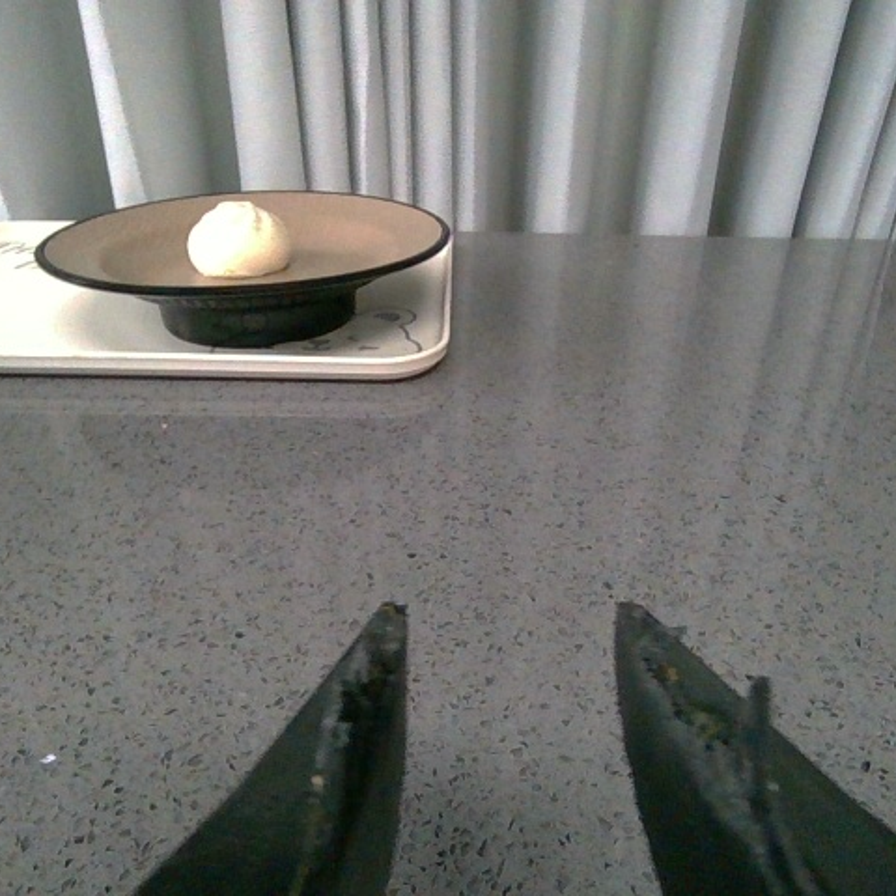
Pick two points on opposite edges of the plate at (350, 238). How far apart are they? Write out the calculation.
Physical size ~ 17.3 cm
Edge pixels: (61, 278), (421, 262)
Apparent size = sqrt((421 - 61)**2 + (278 - 262)**2) = 360 px
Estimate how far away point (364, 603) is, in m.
0.23
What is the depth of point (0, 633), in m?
0.22
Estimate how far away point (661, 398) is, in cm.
36.0
